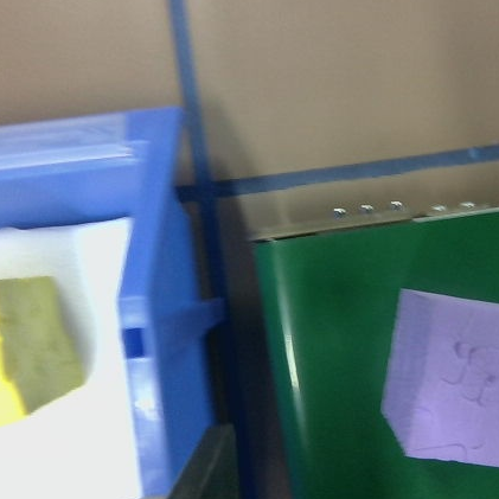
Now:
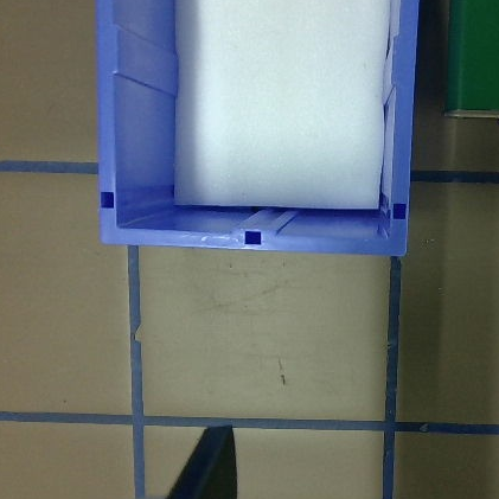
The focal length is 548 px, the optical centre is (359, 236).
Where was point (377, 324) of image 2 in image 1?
out of view
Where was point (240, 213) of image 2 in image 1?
out of view
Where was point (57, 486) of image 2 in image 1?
out of view
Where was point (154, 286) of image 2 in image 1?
out of view
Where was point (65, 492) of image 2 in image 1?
out of view
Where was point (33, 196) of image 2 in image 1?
out of view
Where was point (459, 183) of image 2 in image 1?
out of view
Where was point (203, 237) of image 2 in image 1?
out of view
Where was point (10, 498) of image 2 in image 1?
out of view
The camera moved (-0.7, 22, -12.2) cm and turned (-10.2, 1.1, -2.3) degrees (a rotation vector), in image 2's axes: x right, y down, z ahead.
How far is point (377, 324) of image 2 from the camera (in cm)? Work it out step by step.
In image 1: out of view, so can't triangulate
Depth ≈ 50.7 cm
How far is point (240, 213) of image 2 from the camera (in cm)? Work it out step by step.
In image 1: out of view, so can't triangulate
Depth ≈ 46.3 cm
